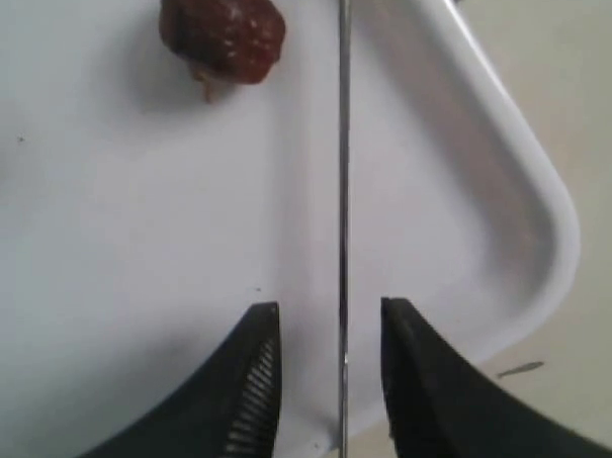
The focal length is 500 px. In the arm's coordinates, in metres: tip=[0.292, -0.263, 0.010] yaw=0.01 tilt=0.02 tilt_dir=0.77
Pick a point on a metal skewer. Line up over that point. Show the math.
Metal skewer: pixel (342, 401)
Where the gripper would land: (326, 294)
Offset right in the image ≈ 0.005 m
Offset up in the image ≈ -0.034 m
Image right, in the arm's axes = (cos(yaw), sin(yaw)) = (cos(0.01), sin(0.01)) = (1.000, 0.010)
Image up, in the arm's axes = (-sin(yaw), cos(yaw)) = (-0.010, 1.000)
Move = offset right × image right + offset up × image up = 0.005 × (1.000, 0.010) + (-0.034) × (-0.010, 1.000) = (0.005, -0.034) m
New position = tip + move = (0.292, -0.263) + (0.005, -0.034) = (0.297, -0.297) m
Length of the move = √(0.005² + (-0.034)²) = 0.034 m
Already lined up (within 0.02 m)? 0.034 ≥ 0.02, so no
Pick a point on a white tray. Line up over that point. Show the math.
White tray: pixel (160, 211)
Where the gripper would land: (326, 294)
Offset right in the image ≈ -0.044 m
Offset up in the image ≈ 0.023 m
Image right, in the arm's axes = (cos(yaw), sin(yaw)) = (cos(0.01), sin(0.01)) = (1.000, 0.010)
Image up, in the arm's axes = (-sin(yaw), cos(yaw)) = (-0.010, 1.000)
Move = offset right × image right + offset up × image up = -0.044 × (1.000, 0.010) + 0.023 × (-0.010, 1.000) = (-0.044, 0.023) m
New position = tip + move = (0.292, -0.263) + (-0.044, 0.023) = (0.248, -0.240) m
Length of the move = √((-0.044)² + 0.023²) = 0.050 m
Already lined up (within 0.02 m)? 0.050 ≥ 0.02, so no
